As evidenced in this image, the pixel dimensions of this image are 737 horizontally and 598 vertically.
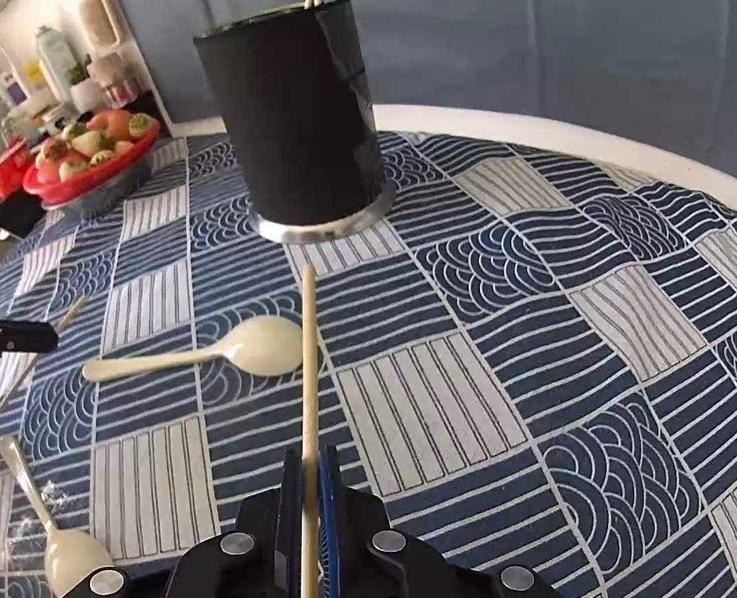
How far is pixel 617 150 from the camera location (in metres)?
0.361

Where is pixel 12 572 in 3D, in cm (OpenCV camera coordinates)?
(-19.5, 14.8, 13.1)

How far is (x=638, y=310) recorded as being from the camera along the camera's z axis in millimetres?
217

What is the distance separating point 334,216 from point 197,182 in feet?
0.671

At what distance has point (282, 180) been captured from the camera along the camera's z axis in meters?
0.269

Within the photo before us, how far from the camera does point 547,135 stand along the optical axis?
1.285 ft

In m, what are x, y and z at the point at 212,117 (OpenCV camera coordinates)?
(-0.231, -0.294, 0.584)

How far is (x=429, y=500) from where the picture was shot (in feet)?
0.523

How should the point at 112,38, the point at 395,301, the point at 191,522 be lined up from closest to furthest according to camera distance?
1. the point at 191,522
2. the point at 395,301
3. the point at 112,38

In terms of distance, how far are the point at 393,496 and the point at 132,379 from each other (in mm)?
172

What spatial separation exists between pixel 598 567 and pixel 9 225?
27.10 inches

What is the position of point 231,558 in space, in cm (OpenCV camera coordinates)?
(-2.4, 4.8, 6.3)

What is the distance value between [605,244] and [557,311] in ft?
0.270

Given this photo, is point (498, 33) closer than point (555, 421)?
No

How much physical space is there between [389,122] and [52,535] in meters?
0.476

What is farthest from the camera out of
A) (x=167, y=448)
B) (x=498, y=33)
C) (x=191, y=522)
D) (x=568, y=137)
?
(x=568, y=137)

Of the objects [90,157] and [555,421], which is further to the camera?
[90,157]

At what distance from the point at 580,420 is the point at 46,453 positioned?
0.996 feet

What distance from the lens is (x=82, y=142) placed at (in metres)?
0.358

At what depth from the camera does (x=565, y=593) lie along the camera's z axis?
122 millimetres

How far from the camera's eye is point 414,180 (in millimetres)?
341

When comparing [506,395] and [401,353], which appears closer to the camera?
[506,395]

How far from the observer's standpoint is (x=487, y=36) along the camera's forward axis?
0.359m
